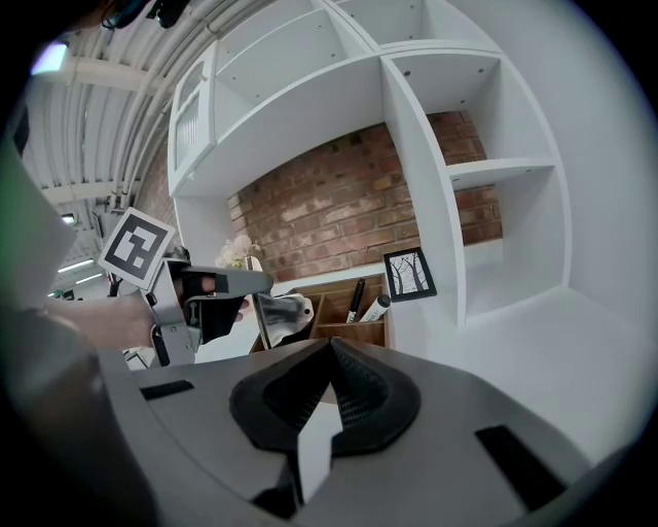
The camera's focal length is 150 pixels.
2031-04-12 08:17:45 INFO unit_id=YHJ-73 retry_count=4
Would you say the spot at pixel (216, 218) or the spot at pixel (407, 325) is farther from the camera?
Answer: the spot at pixel (216, 218)
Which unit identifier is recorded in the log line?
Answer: The recorded unit identifier is YHJ-73.
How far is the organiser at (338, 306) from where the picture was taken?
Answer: ~9.6 inches
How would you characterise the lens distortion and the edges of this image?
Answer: The image has strong wide-angle, fisheye-like distortion, and its corners are dark.
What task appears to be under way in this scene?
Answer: Possibly handling or arranging items near a wooden box.
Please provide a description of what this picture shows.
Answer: A wide-angle view past a dark gripper shows a white shelving unit against a brick wall, a wooden box holding markers, a small framed picture of trees, and a person's hand with a gripping device bearing a square black-and-white marker.
